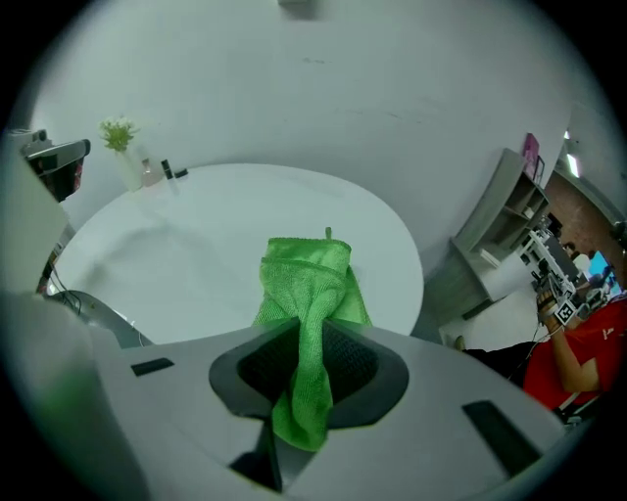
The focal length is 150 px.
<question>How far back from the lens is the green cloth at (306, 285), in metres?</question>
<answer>0.123 metres.</answer>
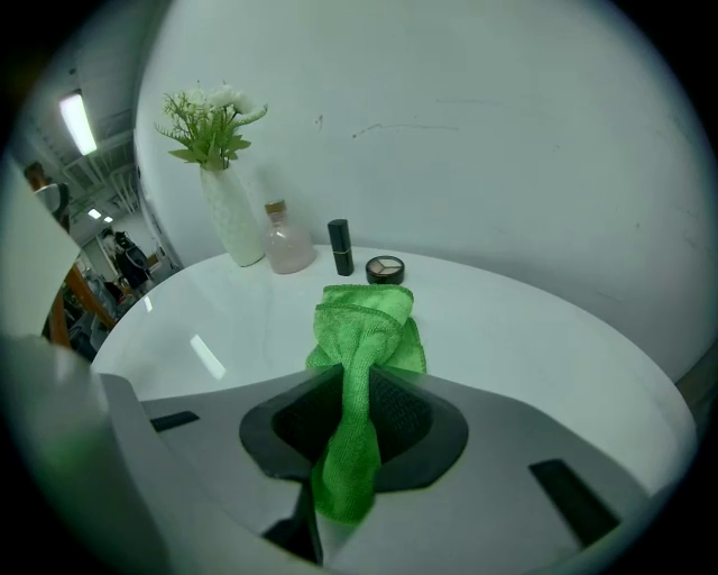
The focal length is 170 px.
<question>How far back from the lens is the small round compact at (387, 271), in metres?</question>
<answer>0.202 metres.</answer>
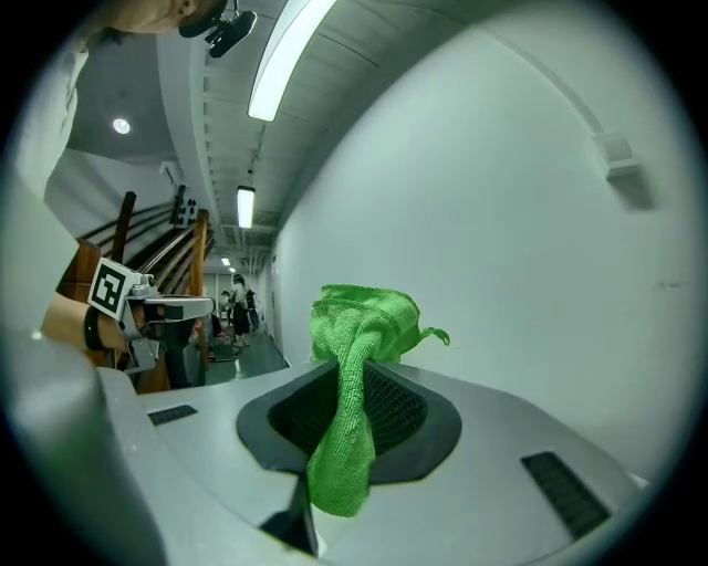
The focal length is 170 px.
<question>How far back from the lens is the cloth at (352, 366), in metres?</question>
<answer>0.103 metres.</answer>
